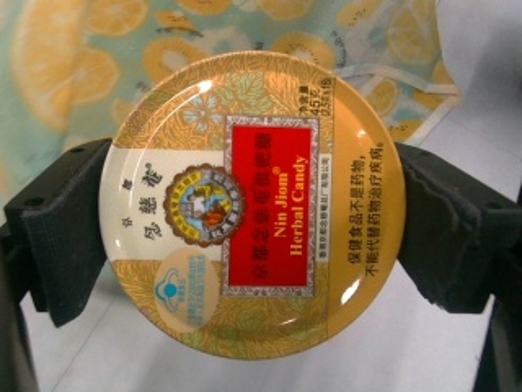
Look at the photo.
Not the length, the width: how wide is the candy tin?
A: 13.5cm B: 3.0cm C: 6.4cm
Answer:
C: 6.4cm
